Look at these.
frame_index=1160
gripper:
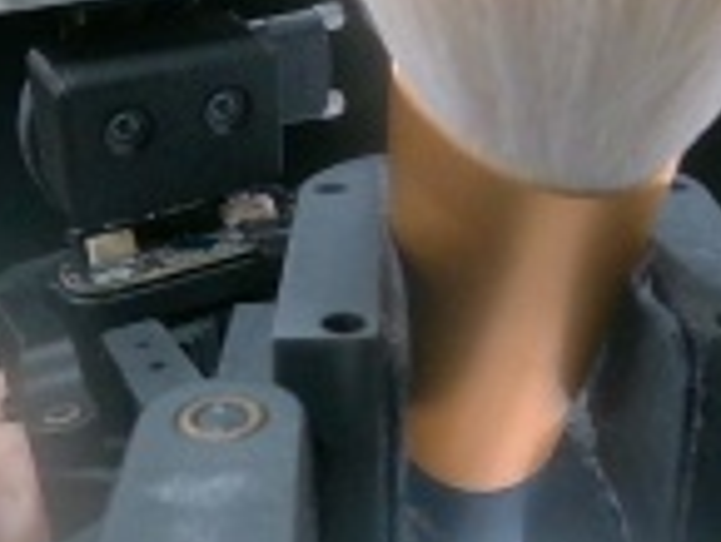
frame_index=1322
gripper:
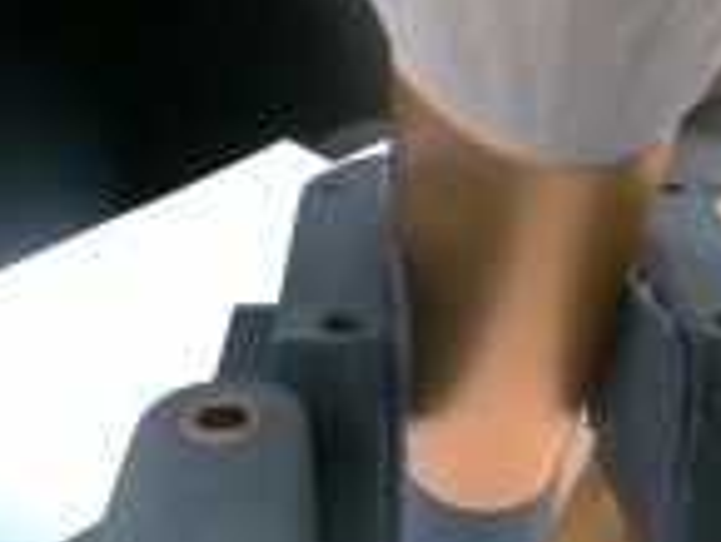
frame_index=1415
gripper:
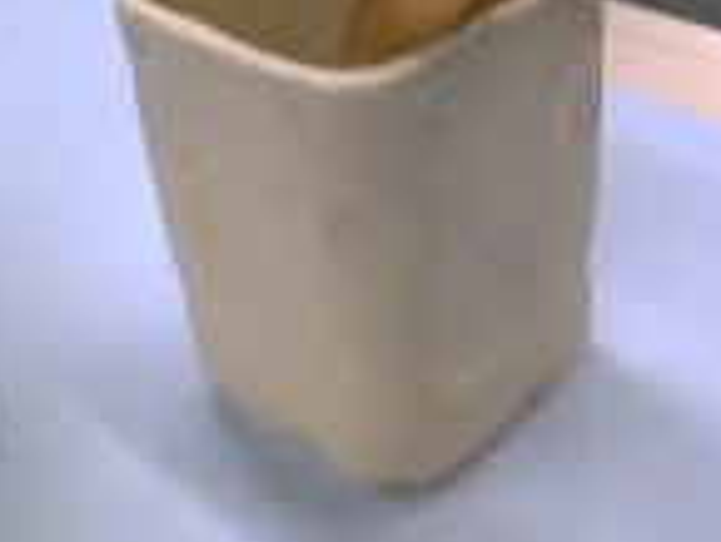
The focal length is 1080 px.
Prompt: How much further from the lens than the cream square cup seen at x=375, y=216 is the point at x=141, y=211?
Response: In this image, the point at x=141, y=211 is behind the cream square cup seen at x=375, y=216 by roughly 6.1 inches.

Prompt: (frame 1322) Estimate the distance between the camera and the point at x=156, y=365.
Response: Relative to the camera, the point at x=156, y=365 sits at a depth of 16.3 inches.

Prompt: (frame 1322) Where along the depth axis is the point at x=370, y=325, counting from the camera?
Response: Measured from the camera, the point at x=370, y=325 is 3.1 inches away.

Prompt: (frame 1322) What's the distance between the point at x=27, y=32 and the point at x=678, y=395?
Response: Measured point to point, the point at x=27, y=32 and the point at x=678, y=395 are 31.4 inches apart.

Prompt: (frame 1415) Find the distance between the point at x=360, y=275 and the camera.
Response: The point at x=360, y=275 is at a depth of 8.0 inches.

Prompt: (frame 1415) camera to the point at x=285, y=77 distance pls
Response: Looking through the camera, the point at x=285, y=77 is about 7.2 inches away.

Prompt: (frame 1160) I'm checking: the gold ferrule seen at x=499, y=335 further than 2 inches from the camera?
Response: Yes.

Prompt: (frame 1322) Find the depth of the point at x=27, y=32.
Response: Judging by eye, the point at x=27, y=32 is 31.7 inches from the camera.

